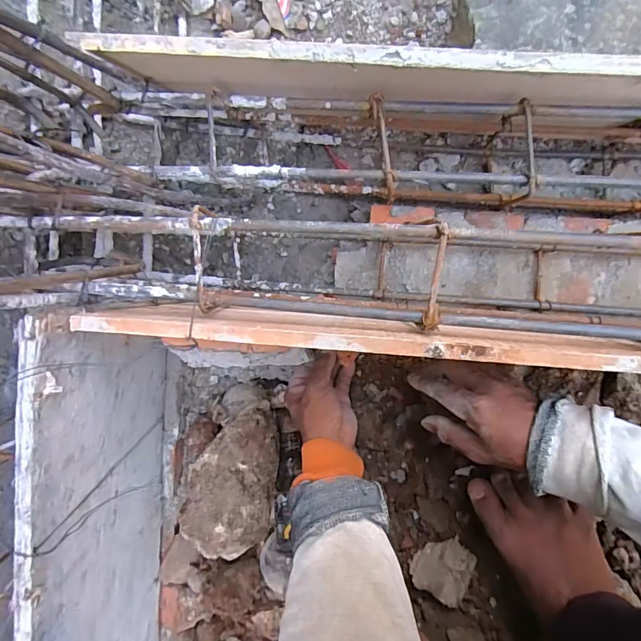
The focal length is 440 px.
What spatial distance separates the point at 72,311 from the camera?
376mm

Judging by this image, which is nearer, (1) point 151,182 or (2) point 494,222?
(1) point 151,182

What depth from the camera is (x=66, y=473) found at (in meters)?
0.403

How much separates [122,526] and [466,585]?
1.307ft

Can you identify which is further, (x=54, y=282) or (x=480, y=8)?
(x=480, y=8)

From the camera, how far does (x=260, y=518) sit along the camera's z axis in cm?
56.2

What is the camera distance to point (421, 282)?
1.754 feet

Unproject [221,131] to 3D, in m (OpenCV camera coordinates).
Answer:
(-0.135, -0.261, 0.589)

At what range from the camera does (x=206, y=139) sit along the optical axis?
1.988 feet

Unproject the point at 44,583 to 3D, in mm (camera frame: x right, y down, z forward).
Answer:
(-233, 221, 392)

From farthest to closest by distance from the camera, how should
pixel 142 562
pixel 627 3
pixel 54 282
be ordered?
1. pixel 142 562
2. pixel 627 3
3. pixel 54 282

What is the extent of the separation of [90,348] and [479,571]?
48.8 cm

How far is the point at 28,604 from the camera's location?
379 millimetres

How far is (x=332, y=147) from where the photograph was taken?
594 mm

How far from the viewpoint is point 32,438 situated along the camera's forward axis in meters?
0.355

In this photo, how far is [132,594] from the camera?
1.832 feet

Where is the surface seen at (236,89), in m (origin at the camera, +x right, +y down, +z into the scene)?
(-0.087, -0.239, 0.440)

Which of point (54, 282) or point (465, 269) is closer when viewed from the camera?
point (54, 282)

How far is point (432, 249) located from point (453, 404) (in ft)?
0.675

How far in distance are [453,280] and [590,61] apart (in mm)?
262

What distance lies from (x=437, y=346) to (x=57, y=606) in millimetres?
408

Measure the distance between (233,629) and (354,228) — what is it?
1.974ft

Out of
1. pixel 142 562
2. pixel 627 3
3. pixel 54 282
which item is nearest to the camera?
pixel 54 282
